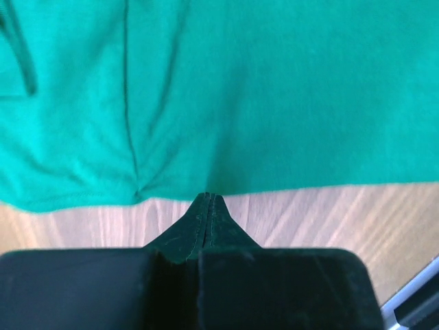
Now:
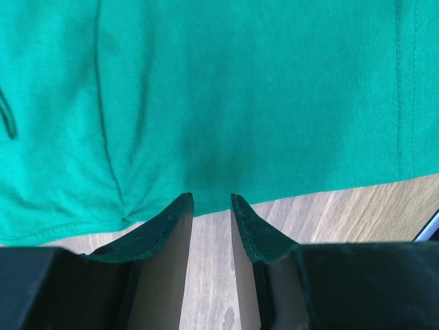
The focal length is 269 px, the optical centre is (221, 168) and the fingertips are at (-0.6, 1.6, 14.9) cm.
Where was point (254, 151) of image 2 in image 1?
[284, 132]
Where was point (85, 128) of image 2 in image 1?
[107, 90]
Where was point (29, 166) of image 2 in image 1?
[46, 127]
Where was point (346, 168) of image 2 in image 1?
[383, 161]
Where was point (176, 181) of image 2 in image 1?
[196, 156]
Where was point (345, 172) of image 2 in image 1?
[381, 165]
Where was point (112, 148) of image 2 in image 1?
[132, 115]
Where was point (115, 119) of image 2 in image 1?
[139, 83]
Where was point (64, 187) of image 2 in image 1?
[80, 153]
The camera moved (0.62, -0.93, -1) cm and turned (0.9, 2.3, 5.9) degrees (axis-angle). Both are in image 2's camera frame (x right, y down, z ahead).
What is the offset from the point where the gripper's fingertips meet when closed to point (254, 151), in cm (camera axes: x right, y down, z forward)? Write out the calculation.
Same point in image 1: (284, 132)
Lens distortion: small
Corrected for the turn = (284, 132) rotated by (-0.9, -2.3, -5.9) degrees = (269, 131)
Disparity in y = 131 - 151 = -20 px
Pixels from centre = 131 - 168 = -37 px
Depth = (focal length * move down - pixels from centre * move ahead) / disparity = (269 * (-0.93) - (-37) * (-1)) / (-20) = (-250.17 - 37) / (-20) = -287.17 / (-20) = 14.4 cm
Right of the camera = (x - centre x) * depth / focal length = (254 - 221) * 14.4 / 269 = 1.8 cm
Down from the camera = (y - centre y) * depth / focal length = (151 - 168) * 14.4 / 269 = -0.9 cm
Offset = (right, down, depth) - fingertips = (1.8, -0.9, 14.4) - (-0.6, 1.6, 14.9) = (2.4, -2.5, -0.5) cm
Between the fingers? no
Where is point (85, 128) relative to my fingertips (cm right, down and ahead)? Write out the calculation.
Same point in image 1: (107, 90)
Lens distortion: small
Corrected for the turn = (107, 90) rotated by (-0.9, -2.3, -5.9) degrees = (87, 106)
Disparity in y = 106 - 128 = -22 px
Pixels from centre = 106 - 168 = -62 px
Depth = (focal length * move down - pixels from centre * move ahead) / disparity = (269 * (-0.93) - (-62) * (-1)) / (-22) = (-250.17 - 62) / (-22) = -312.17 / (-22) = 14.2 cm
Right of the camera = (x - centre x) * depth / focal length = (85 - 221) * 14.2 / 269 = -7.2 cm
Down from the camera = (y - centre y) * depth / focal length = (128 - 168) * 14.2 / 269 = -2.1 cm
Offset = (right, down, depth) - fingertips = (-7.2, -2.1, 14.2) - (-0.6, 1.6, 14.9) = (-6.6, -3.7, -0.7) cm
Between the fingers? no
